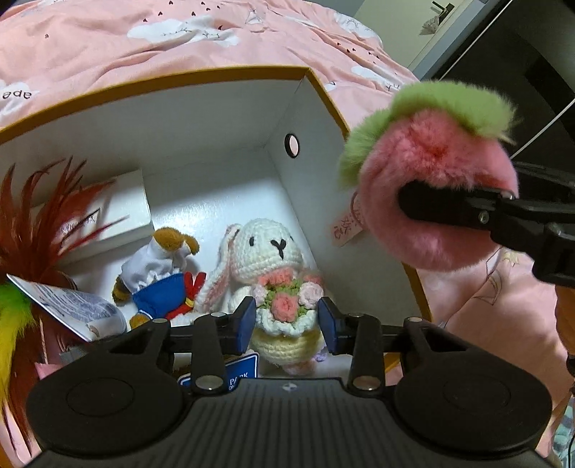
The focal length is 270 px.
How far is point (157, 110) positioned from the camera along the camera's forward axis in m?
0.158

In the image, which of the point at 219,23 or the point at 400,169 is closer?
the point at 400,169

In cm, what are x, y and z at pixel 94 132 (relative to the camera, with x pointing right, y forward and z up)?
(-13.6, 13.9, 7.5)

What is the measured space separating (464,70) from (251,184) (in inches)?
82.58

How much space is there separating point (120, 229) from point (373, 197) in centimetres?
17.7

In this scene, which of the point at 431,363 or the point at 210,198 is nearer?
the point at 431,363

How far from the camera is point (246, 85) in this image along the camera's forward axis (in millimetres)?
175

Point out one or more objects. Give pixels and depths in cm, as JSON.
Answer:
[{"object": "flower bouquet", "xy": [277, 274], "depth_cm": 17.6}, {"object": "white carton", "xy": [111, 212], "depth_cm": 17.6}, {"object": "blue card", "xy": [237, 371], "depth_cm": 15.7}, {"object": "printed packet", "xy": [68, 306], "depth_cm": 10.3}]

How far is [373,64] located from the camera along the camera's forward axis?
1.986 feet

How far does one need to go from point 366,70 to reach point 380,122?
63.9 centimetres

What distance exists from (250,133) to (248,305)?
0.175m

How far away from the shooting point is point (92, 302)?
0.135 m

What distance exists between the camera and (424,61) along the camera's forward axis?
1.535m

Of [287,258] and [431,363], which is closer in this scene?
[431,363]

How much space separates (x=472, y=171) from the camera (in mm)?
89

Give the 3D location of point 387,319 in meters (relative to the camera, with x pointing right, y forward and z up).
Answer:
(0.074, 0.190, -0.060)

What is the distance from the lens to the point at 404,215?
0.390 feet

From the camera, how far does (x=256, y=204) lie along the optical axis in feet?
0.832
